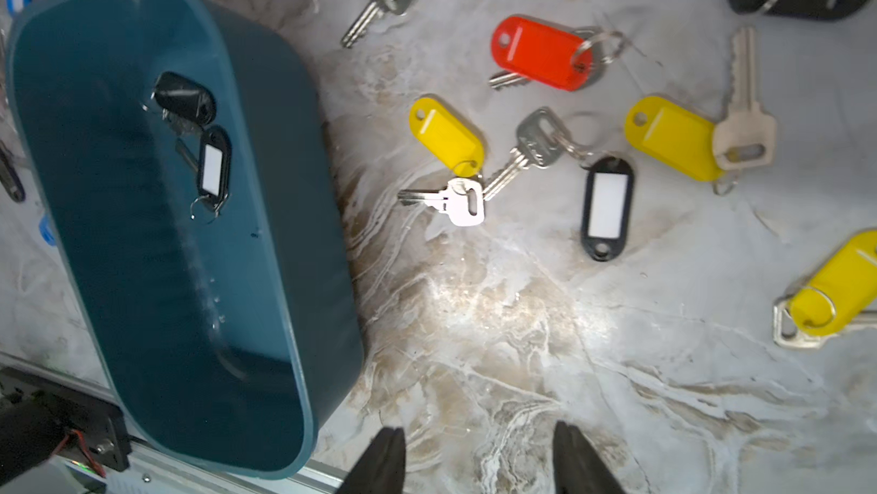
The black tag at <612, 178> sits 5 in from the gripper's fingertips.
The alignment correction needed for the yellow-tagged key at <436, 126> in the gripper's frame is 1 in left and 2 in up.
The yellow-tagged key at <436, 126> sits 6 in from the gripper's fingertips.
